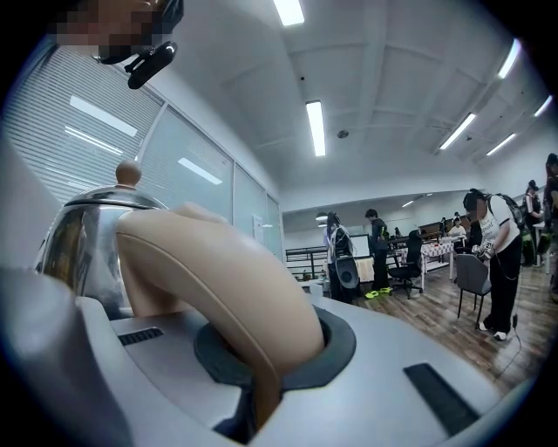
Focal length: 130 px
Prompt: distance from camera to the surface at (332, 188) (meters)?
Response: Depth: 3.363 m.

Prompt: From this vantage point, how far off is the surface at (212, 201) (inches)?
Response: Somewhere near 48.9 in.

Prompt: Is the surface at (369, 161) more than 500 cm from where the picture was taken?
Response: No.

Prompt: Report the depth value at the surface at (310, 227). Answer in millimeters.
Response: It's about 5317 mm away.

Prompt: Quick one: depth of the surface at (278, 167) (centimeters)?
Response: 373.2 cm, roughly.

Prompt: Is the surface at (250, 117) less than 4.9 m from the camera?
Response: Yes.

